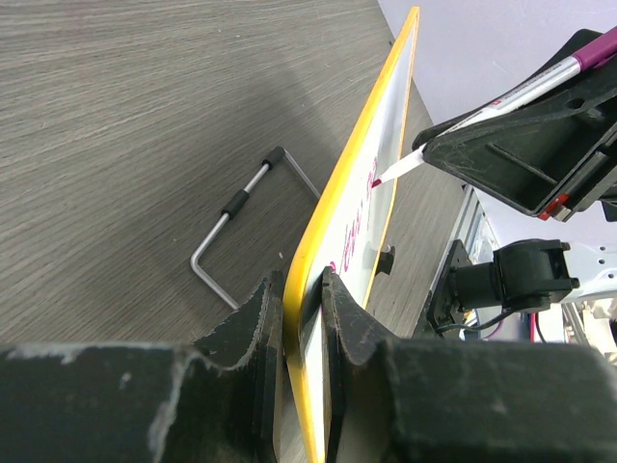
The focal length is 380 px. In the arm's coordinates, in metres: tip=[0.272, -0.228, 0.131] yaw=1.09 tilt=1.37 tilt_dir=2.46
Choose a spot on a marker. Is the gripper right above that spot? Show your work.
Marker: pixel (599, 50)
Where the gripper would land: (158, 320)
Error right in the picture ≈ 0.110 m
Error up in the picture ≈ 0.125 m
Picture right, in the arm's axes = (cos(yaw), sin(yaw)) = (cos(1.09), sin(1.09)) = (0.462, 0.887)
Picture up, in the arm's axes = (-sin(yaw), cos(yaw)) = (-0.887, 0.462)
Move = error right × picture right + error up × picture up = 0.110 × (0.462, 0.887) + 0.125 × (-0.887, 0.462) = (-0.060, 0.155) m
New position = tip + move = (0.272, -0.228) + (-0.060, 0.155) = (0.212, -0.073) m
Length of the move = √((-0.060)² + 0.155²) = 0.166 m
Lined up (within 0.02 m)? 0.166 ≥ 0.02, so no
